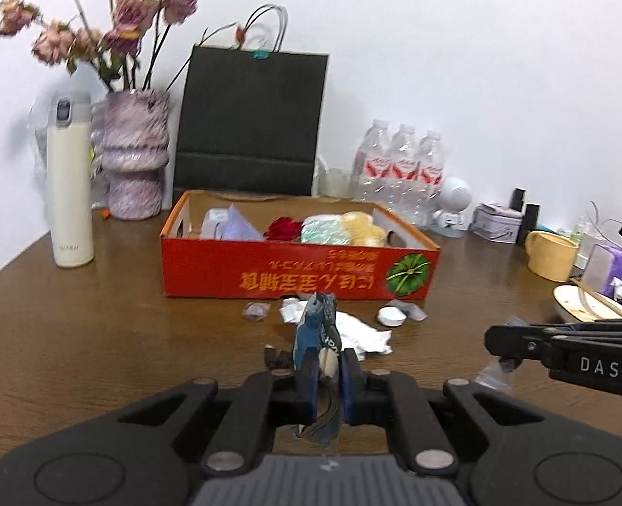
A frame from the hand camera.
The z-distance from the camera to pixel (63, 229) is 38.6 centimeters.
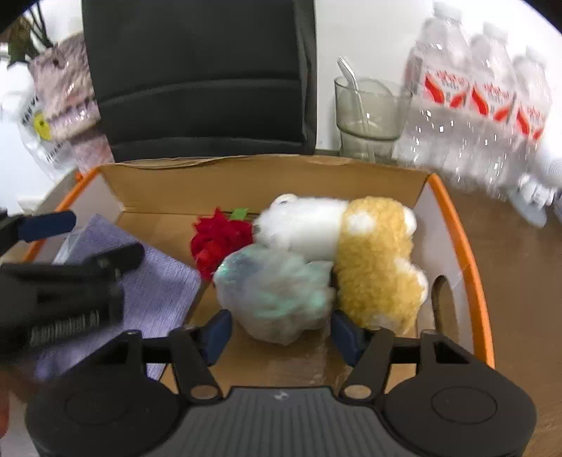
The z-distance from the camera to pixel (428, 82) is 19.2 centimeters.
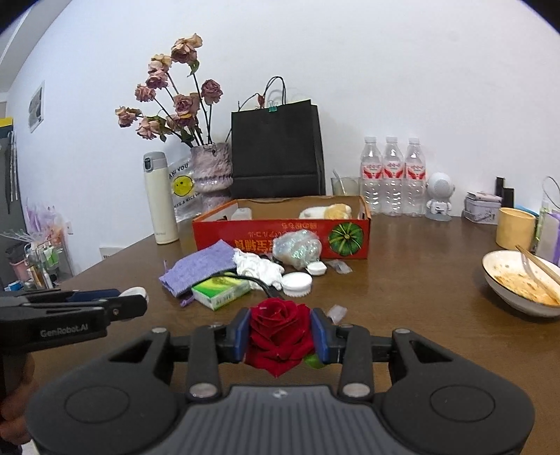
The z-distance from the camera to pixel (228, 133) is 79.0 centimeters.
